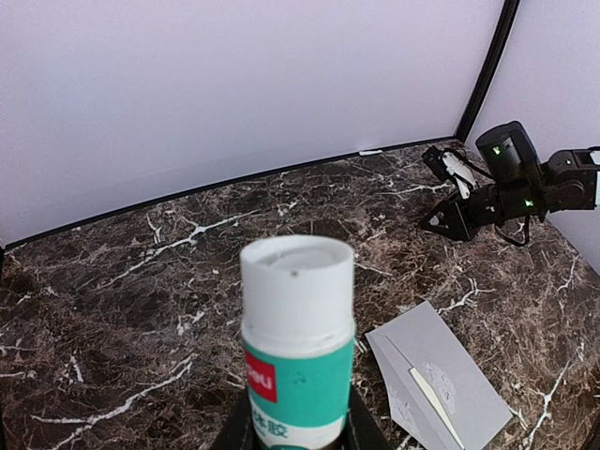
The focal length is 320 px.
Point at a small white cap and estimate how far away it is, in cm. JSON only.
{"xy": [296, 277], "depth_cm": 5.3}
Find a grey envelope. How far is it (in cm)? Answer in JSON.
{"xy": [415, 341], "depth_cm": 38.9}
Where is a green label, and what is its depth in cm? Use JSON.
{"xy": [303, 393], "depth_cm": 5.7}
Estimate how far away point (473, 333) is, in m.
0.40
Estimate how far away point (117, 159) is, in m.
0.46
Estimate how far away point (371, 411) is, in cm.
32.3
